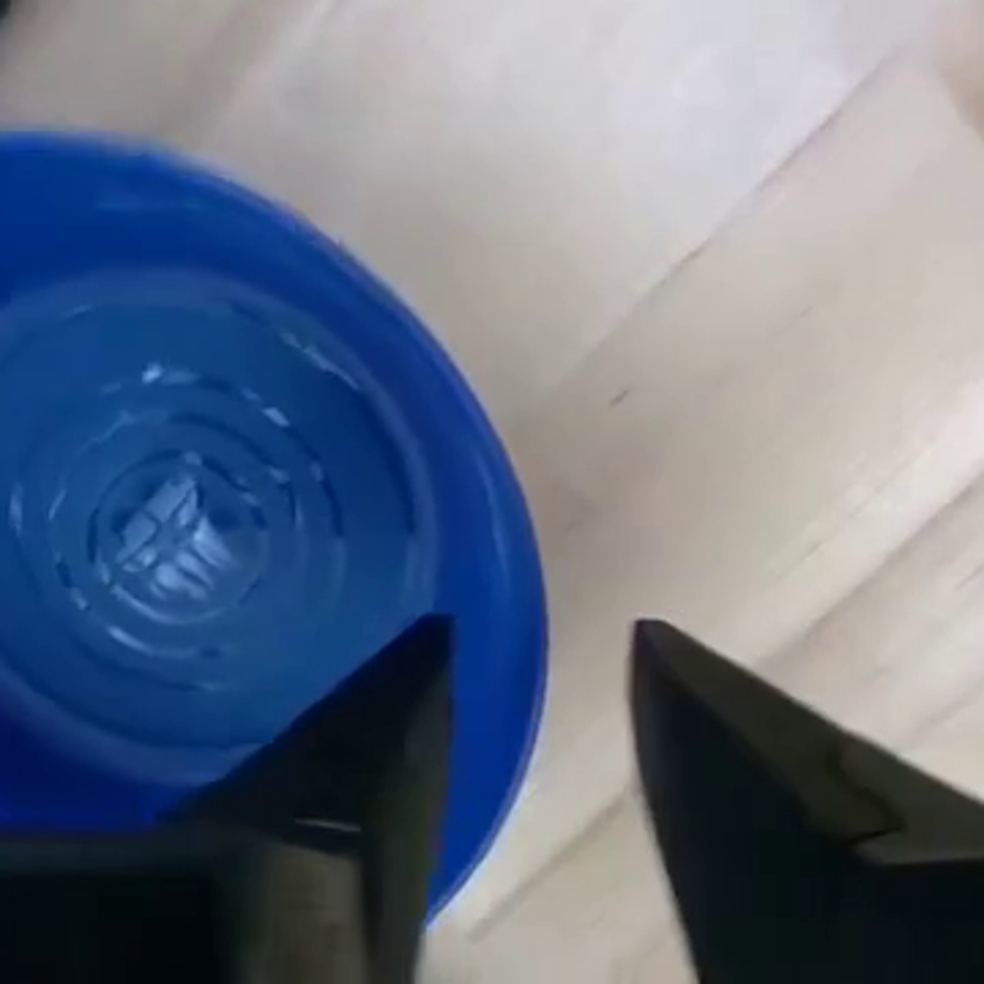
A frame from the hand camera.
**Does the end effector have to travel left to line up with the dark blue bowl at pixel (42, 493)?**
Yes.

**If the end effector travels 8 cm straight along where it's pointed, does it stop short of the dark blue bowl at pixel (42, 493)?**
No.

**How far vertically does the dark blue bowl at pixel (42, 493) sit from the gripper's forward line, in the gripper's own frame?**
I'd say 0.8 cm up.

